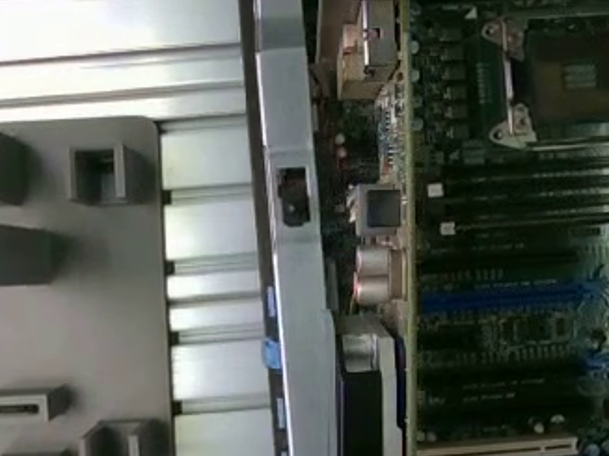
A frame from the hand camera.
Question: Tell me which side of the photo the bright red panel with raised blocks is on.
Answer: The panel with raised blocks is on the left, but it is grey, not bright red.

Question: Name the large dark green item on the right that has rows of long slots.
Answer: It is a computer motherboard.

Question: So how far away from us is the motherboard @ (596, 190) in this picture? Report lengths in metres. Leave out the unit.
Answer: 0.394

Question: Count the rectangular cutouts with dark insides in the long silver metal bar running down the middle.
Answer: There is one rectangular cutout in the silver bar.

